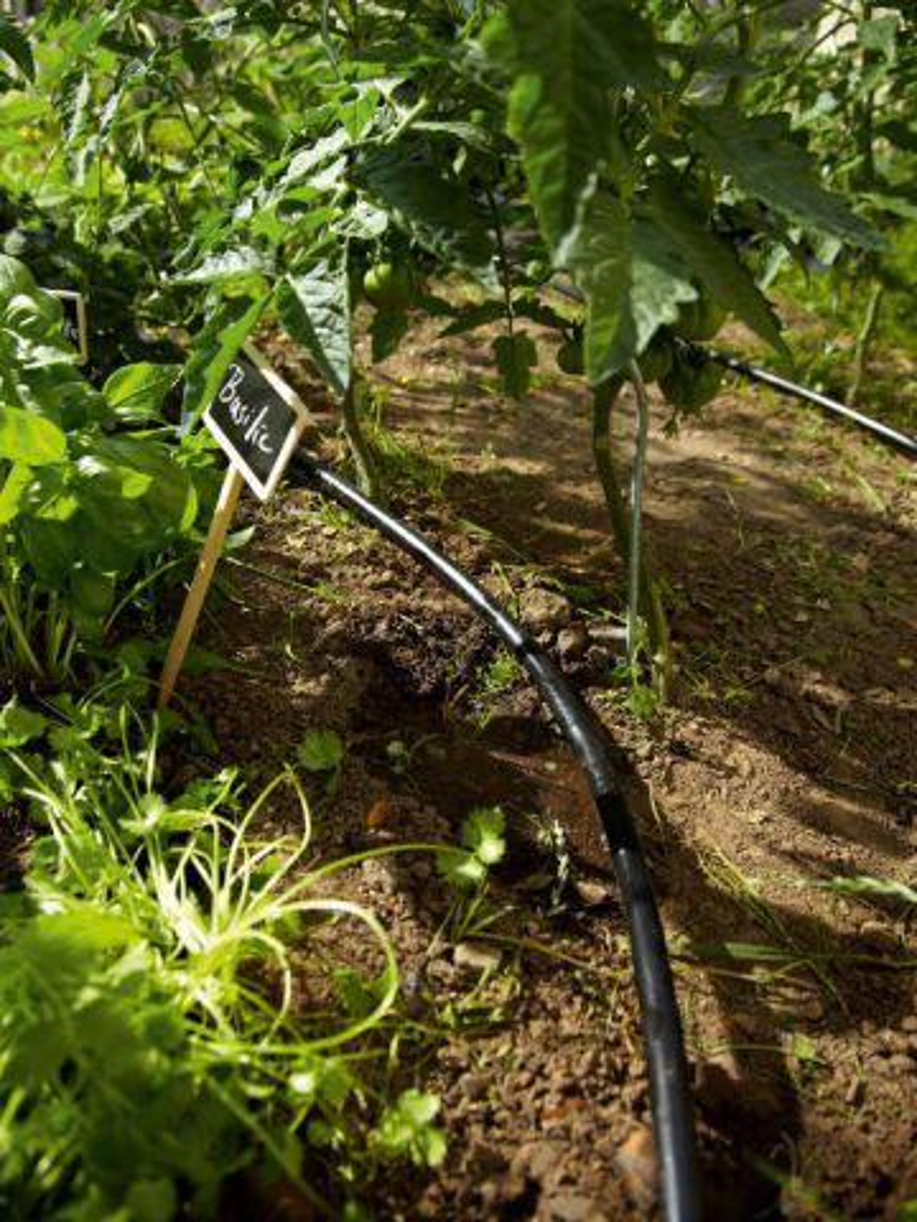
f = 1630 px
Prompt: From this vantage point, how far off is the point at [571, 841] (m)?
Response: 0.873 metres from the camera.

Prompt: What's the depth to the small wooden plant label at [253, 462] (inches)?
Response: It's 32.6 inches away.

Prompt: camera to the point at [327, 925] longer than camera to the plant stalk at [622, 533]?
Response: no

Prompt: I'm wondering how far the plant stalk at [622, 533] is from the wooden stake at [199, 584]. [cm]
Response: My estimate is 24.5 centimetres.

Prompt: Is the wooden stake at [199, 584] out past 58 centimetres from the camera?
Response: yes

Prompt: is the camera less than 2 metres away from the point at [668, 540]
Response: yes

